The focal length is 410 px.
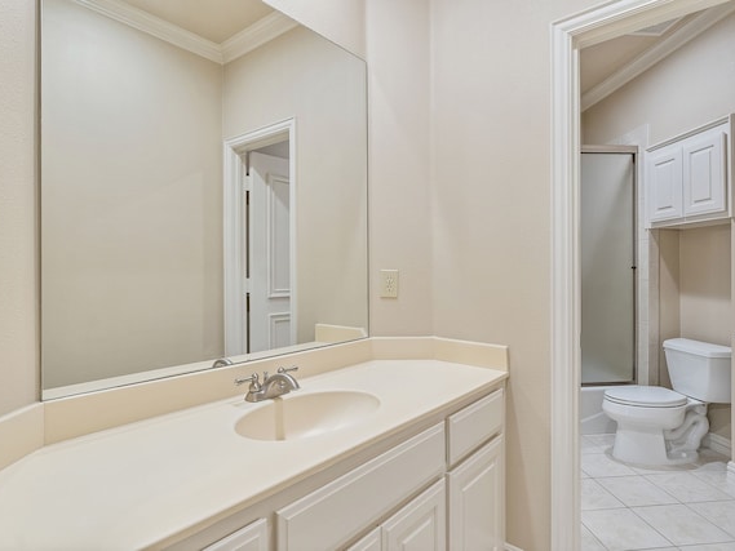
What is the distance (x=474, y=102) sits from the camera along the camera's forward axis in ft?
5.55

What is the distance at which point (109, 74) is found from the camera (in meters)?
1.06

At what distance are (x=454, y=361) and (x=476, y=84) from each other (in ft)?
3.80

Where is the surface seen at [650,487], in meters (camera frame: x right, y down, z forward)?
(1.51, 1.13, 2.16)

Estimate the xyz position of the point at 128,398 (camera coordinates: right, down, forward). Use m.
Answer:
(-0.60, 0.31, 1.05)

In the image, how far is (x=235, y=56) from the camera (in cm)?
134

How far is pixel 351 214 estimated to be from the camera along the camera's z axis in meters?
1.77

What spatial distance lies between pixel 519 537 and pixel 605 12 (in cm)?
193

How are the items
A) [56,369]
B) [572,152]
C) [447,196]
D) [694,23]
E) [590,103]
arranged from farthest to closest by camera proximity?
[590,103], [694,23], [447,196], [572,152], [56,369]

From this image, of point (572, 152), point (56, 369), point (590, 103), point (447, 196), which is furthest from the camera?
point (590, 103)

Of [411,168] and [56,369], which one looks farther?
[411,168]

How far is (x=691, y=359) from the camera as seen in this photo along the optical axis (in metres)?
2.50

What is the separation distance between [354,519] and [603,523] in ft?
5.13

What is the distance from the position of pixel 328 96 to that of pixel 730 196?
2212 mm

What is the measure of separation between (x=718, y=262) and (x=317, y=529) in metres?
2.93

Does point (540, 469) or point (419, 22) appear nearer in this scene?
point (540, 469)

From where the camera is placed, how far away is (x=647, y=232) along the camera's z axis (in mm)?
2894

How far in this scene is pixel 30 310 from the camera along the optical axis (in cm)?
91

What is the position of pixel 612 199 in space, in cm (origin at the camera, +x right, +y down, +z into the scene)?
(188, -58, 311)

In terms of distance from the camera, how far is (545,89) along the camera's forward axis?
1.50 metres

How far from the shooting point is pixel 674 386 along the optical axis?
2632 mm

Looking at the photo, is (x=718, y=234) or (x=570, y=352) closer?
(x=570, y=352)

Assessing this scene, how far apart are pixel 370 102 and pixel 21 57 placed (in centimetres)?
121
